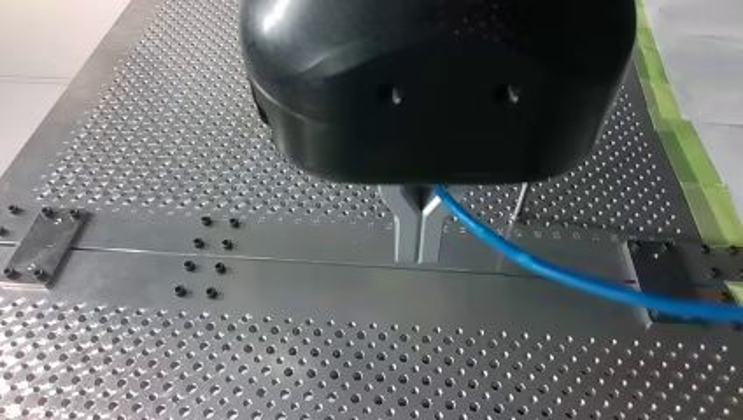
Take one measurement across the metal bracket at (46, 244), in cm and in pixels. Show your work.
True span ≈ 9.5 cm
Edge pixels: (21, 286), (68, 210)
Span in the image = √((68 − 21)² + (286 − 210)²) = 89 px
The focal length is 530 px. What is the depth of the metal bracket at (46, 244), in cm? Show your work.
Distance = focal length × true span ÷ span in the image = 530 × 9.5 ÷ 89 = 56.6 cm
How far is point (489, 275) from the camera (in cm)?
53.5
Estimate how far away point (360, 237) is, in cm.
56.6
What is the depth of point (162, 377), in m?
0.464
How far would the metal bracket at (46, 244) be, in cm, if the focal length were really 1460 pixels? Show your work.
Distance = focal length × true span ÷ span in the image = 1460 × 9.5 ÷ 89 = 155.8 cm
